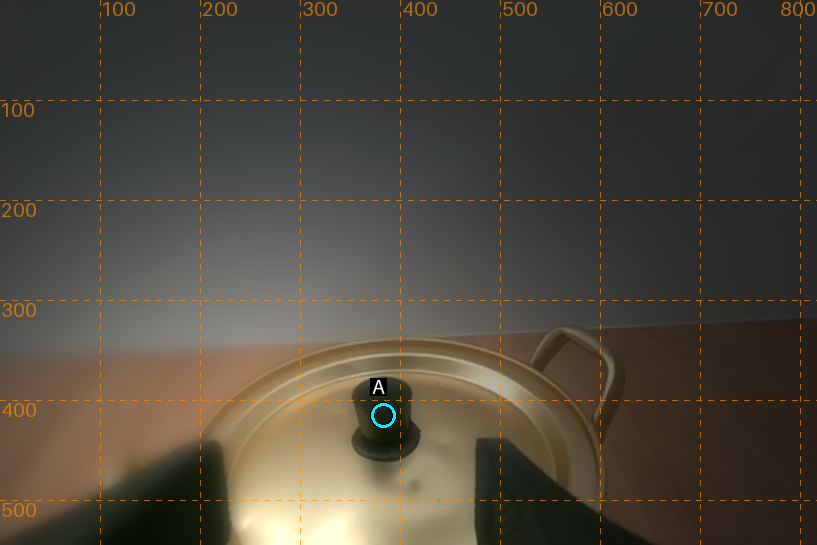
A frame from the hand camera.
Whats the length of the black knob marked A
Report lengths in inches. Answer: 1.3
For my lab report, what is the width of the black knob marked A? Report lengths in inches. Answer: 0.8
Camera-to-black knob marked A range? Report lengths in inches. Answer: 8.7
